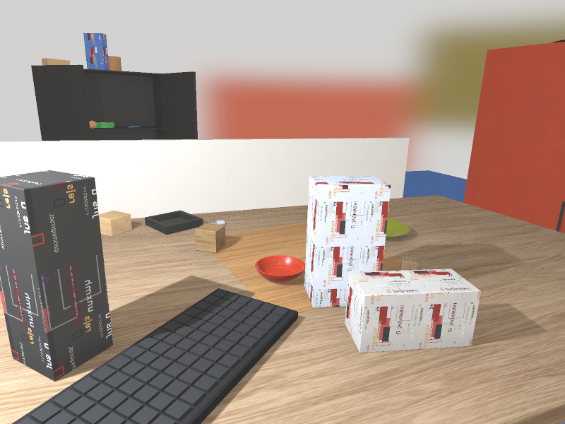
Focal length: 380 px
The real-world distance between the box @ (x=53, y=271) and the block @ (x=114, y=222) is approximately 17.8 inches.
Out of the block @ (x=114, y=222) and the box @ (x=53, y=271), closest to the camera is the box.
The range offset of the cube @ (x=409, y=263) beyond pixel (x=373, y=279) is 7.0 inches.
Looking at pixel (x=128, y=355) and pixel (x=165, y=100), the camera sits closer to pixel (x=128, y=355).
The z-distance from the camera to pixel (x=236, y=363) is 15.7 inches.
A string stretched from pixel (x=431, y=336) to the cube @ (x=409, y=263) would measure 8.0 inches.
